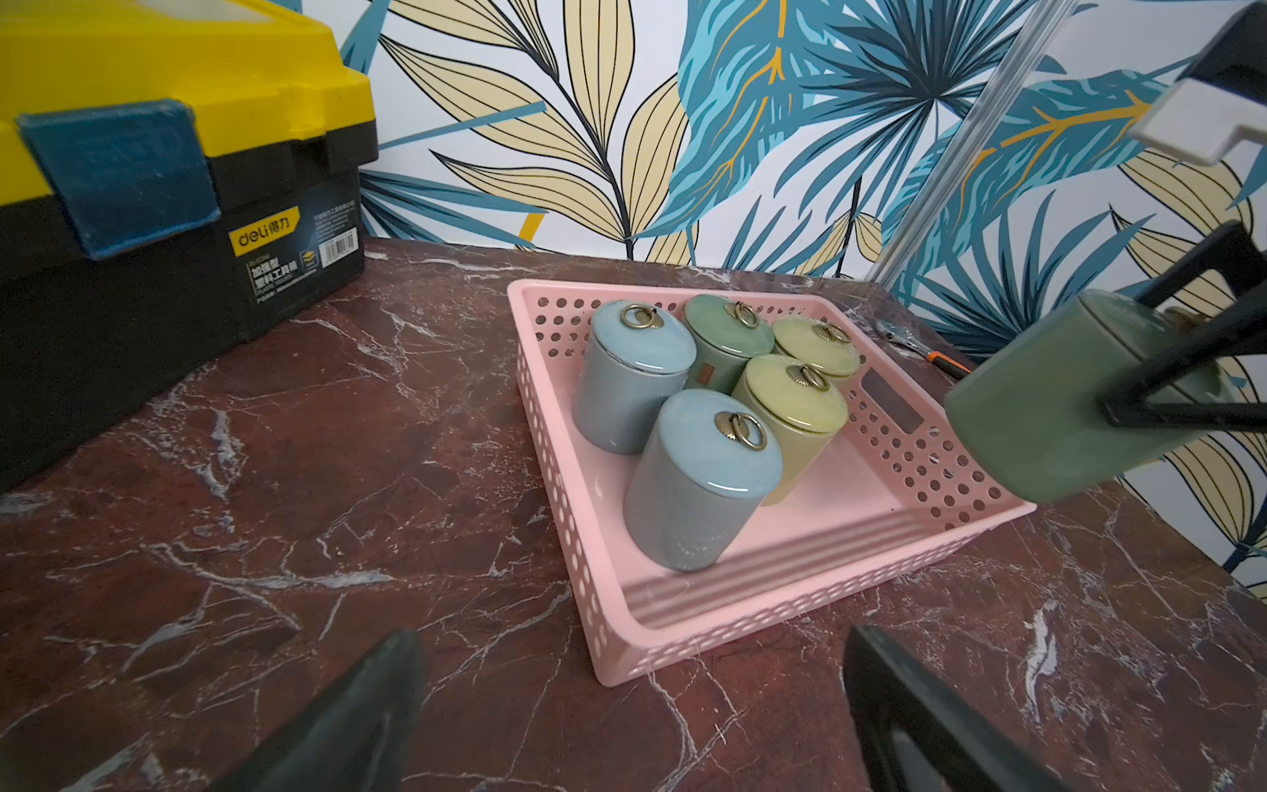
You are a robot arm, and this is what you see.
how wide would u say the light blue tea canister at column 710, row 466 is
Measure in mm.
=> The light blue tea canister at column 710, row 466 is roughly 71 mm across.
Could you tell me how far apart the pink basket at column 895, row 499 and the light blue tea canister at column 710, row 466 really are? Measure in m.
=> distance from the pink basket at column 895, row 499 to the light blue tea canister at column 710, row 466 is roughly 0.259 m
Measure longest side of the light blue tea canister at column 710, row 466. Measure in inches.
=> Taking its longest dimension, the light blue tea canister at column 710, row 466 measures about 4.3 in.
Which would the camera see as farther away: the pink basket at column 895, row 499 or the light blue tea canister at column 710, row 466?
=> Ranking the pink basket at column 895, row 499 and the light blue tea canister at column 710, row 466 by depth, the farther comes out as the pink basket.
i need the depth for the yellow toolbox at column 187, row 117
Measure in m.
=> The yellow toolbox at column 187, row 117 is at a depth of 0.225 m.
